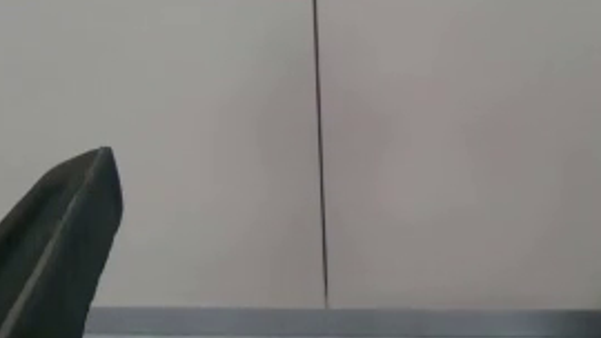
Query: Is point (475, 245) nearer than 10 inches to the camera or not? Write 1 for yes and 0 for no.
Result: 0
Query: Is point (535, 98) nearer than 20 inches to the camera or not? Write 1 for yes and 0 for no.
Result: 0
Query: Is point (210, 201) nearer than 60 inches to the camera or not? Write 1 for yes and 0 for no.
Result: 1
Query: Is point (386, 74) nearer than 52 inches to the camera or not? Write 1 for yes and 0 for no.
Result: 1
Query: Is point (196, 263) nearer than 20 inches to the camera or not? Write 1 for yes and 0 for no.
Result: 0
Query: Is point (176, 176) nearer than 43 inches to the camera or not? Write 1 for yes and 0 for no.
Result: 1
